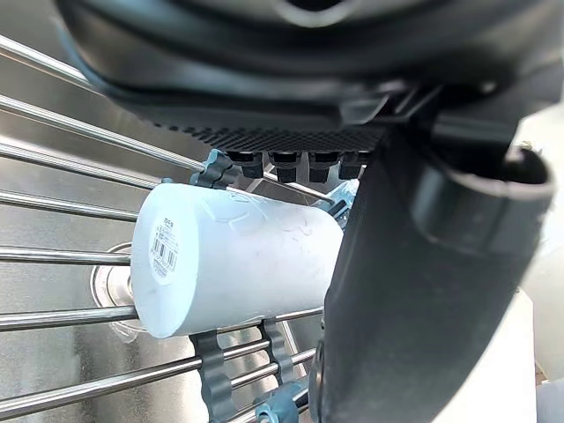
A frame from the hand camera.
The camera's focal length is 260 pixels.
### Need the closer of the spot at pixel (218,229) and the spot at pixel (359,399) to the camera.
the spot at pixel (359,399)

### How far away does the spot at pixel (431,284) sit from the point where this was shot?
4.9 centimeters

### Estimate how far from the lens the spot at pixel (500,99) is.
4.5 centimeters

### Estimate depth: the spot at pixel (205,275).
11.7 centimeters

### What is the direct line distance between the spot at pixel (359,399) and the spot at pixel (218,229)?
8.7 centimeters

